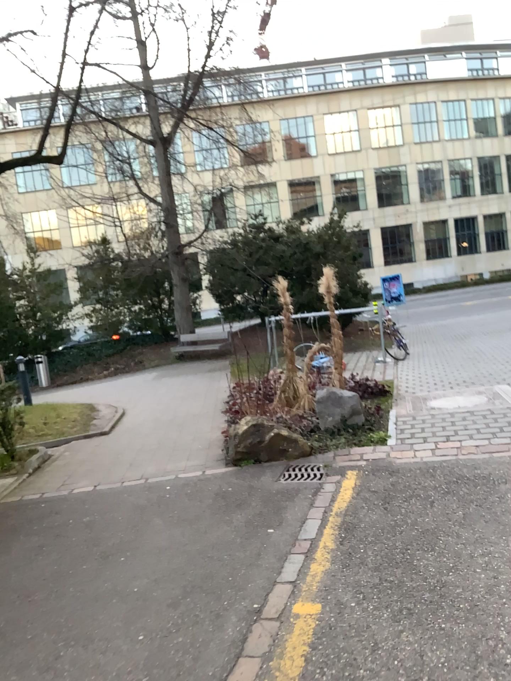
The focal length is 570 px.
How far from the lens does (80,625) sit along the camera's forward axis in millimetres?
2828

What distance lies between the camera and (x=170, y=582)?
3.16 m

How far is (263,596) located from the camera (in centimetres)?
292

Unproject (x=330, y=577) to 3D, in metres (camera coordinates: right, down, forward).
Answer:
(0.40, 1.29, 3.00)

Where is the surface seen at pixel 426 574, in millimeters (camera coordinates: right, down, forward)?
(870, 1225, 2883)

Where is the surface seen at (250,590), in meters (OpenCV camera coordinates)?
(-0.02, 1.35, 2.98)

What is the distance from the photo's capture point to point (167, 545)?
3.66m

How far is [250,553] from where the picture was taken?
11.2 feet

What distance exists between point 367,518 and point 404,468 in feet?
3.33

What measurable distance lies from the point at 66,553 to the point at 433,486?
8.40ft

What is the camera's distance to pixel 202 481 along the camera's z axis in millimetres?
4945

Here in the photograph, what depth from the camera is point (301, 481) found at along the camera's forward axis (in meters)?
4.65

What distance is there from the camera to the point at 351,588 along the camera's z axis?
2855 mm

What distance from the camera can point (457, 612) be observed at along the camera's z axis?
2.53 metres
